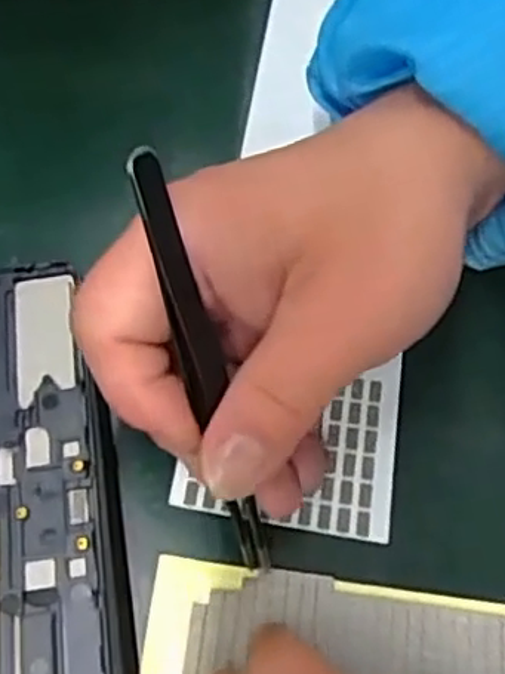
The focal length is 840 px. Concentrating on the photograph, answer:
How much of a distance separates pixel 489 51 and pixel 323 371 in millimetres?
92

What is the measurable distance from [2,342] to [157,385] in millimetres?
58

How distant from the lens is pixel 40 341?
239 mm

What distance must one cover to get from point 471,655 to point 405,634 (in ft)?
0.057

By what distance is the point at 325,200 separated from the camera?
20.3cm

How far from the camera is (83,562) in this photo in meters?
0.215

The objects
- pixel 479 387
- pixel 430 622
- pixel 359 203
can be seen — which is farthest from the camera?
pixel 479 387

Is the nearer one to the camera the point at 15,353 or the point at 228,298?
the point at 228,298

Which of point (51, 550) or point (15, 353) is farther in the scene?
point (15, 353)

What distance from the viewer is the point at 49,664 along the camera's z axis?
205 millimetres

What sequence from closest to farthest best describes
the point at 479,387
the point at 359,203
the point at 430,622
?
the point at 359,203 → the point at 430,622 → the point at 479,387

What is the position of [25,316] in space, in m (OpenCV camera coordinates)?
(-0.066, -0.006, 0.243)

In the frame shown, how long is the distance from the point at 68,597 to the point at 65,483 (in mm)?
28

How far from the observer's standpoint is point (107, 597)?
8.41 inches

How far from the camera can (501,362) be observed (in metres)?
0.285

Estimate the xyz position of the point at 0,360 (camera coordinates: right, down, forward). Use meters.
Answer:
(-0.071, 0.006, 0.236)

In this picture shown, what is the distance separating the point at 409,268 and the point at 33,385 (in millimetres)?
107

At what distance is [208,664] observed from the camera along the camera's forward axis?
22.7cm

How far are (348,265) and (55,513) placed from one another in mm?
98

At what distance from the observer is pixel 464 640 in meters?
0.233

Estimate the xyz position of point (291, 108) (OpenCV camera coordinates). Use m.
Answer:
(0.024, -0.142, 0.510)

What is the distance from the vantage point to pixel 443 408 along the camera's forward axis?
28.3 cm
